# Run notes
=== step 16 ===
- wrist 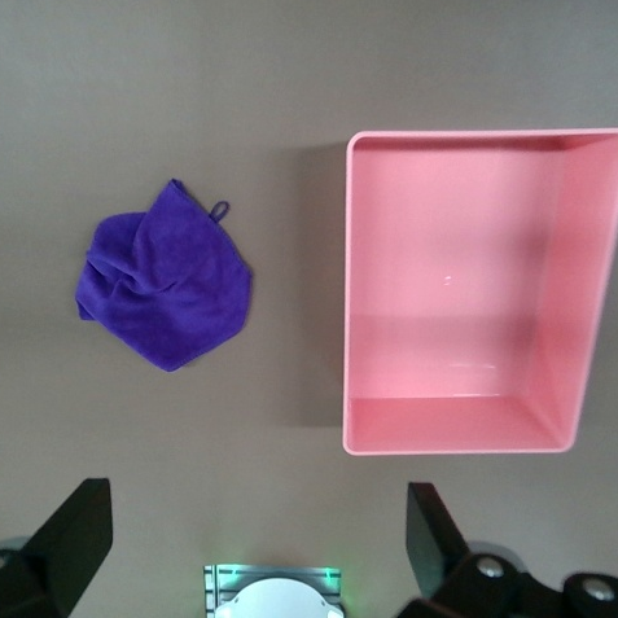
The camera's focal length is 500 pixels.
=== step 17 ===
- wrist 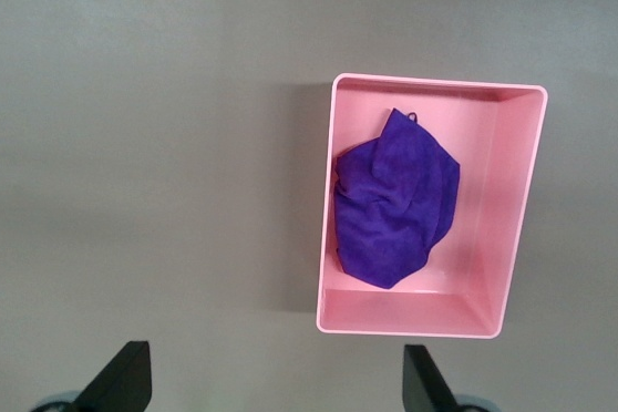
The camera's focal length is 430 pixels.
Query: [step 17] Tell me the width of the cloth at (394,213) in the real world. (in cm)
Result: approximately 20.4 centimeters
